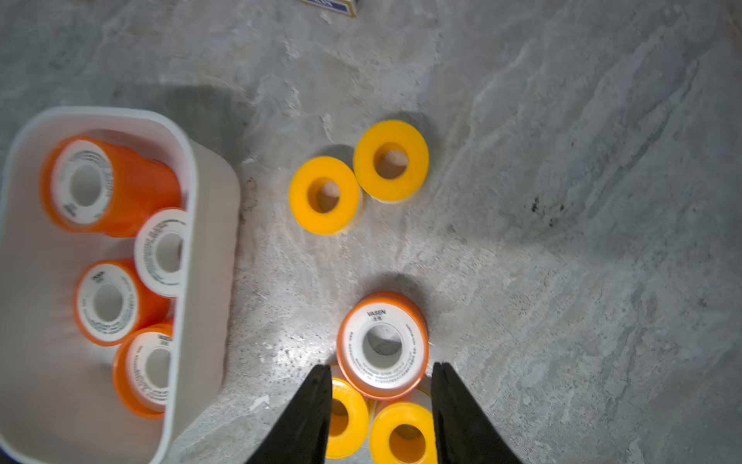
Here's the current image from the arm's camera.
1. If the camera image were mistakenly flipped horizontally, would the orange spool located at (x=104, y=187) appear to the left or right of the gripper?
Right.
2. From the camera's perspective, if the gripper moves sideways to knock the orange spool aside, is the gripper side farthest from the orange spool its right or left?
Right.
